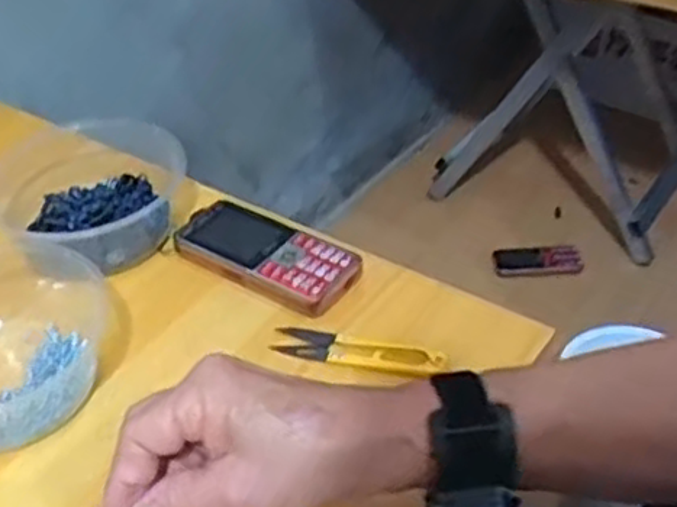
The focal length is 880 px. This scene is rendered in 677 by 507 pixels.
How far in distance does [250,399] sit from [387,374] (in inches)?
6.17

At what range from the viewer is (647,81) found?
5.122 feet

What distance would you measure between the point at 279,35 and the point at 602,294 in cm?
61.7

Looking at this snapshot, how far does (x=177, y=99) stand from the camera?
3.584ft

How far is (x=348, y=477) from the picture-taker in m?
0.388

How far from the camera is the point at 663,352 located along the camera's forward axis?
0.389 meters

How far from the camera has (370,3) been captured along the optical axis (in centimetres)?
133.7

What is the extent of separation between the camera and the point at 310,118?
4.381 ft

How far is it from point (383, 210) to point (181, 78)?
0.501m

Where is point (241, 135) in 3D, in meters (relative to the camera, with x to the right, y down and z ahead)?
(-0.132, -0.161, 1.196)

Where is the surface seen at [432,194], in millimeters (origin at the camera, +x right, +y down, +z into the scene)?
(164, -102, 1548)

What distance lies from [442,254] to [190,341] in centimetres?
96.0

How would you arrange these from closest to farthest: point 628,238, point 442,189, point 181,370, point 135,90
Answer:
point 181,370 < point 135,90 < point 628,238 < point 442,189

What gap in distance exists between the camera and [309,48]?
4.205 feet

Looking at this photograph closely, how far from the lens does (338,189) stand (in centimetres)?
143.5

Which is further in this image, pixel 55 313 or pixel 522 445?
pixel 55 313

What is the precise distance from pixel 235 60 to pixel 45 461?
0.745 metres

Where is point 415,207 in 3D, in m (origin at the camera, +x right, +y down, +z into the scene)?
(0.131, -0.078, 1.516)

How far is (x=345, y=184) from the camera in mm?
1446

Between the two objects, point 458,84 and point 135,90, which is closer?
point 135,90

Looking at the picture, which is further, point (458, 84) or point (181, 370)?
point (458, 84)

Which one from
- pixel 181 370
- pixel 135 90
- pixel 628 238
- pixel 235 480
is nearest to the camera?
pixel 235 480

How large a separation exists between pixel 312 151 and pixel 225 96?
0.816ft
